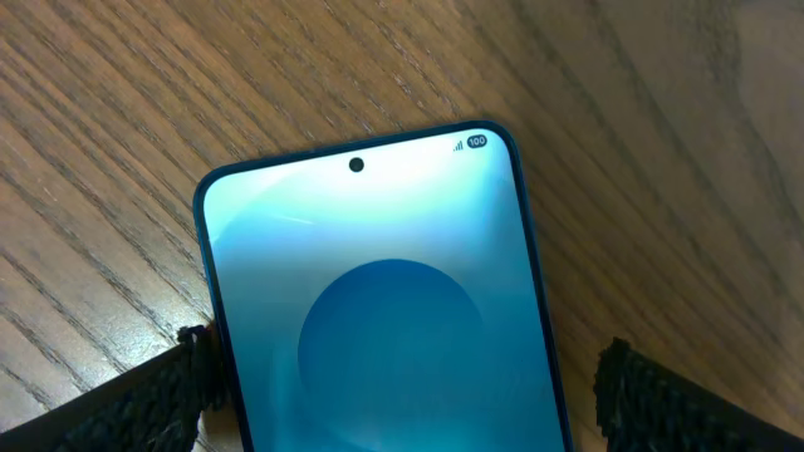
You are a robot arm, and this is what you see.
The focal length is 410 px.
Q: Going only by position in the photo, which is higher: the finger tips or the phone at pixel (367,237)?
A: the phone at pixel (367,237)
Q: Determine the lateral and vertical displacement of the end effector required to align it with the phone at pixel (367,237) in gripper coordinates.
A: left by 8 mm, then up by 29 mm
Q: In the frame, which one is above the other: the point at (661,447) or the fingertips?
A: the fingertips
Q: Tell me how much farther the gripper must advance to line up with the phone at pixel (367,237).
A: about 12 mm
